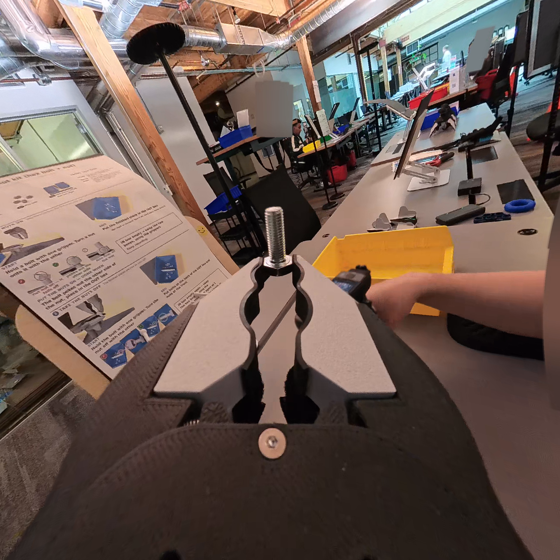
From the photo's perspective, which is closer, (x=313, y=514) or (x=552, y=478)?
(x=313, y=514)

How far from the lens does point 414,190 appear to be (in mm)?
1142

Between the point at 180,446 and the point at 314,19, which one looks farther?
the point at 314,19

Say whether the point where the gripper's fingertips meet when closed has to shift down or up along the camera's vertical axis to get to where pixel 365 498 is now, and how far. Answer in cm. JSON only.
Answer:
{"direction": "down", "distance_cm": 5.4}

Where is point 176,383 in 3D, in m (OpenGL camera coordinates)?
(-0.029, -0.029, -0.066)

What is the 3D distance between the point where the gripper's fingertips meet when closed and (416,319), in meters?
0.447

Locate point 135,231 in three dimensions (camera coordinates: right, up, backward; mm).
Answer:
(-265, 89, -431)

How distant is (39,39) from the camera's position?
6.688 feet

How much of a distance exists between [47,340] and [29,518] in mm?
1729

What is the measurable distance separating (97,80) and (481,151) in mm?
4607

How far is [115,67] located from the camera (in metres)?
2.321

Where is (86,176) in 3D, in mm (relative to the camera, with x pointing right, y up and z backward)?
(-367, 197, -445)

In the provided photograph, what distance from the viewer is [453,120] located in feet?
5.825

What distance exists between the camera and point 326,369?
6.9cm

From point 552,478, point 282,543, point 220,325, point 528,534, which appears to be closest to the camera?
point 282,543

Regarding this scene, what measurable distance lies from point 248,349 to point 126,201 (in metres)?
0.495

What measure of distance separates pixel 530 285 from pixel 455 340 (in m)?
0.147

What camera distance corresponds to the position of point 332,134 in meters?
4.382

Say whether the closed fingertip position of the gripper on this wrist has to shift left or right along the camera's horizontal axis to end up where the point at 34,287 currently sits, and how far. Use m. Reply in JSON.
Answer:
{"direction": "left", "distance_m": 0.343}

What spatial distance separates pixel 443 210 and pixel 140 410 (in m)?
1.095

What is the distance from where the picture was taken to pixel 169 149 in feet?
15.529

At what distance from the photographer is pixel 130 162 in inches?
163.17

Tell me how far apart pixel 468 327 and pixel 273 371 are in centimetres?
37.3

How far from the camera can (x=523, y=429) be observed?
0.960ft

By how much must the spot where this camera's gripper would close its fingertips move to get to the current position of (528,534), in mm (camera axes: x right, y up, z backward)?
(244, -263, -77)

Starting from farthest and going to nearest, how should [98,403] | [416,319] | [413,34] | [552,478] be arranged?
[413,34] → [416,319] → [552,478] → [98,403]

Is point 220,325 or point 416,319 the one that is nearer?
point 220,325
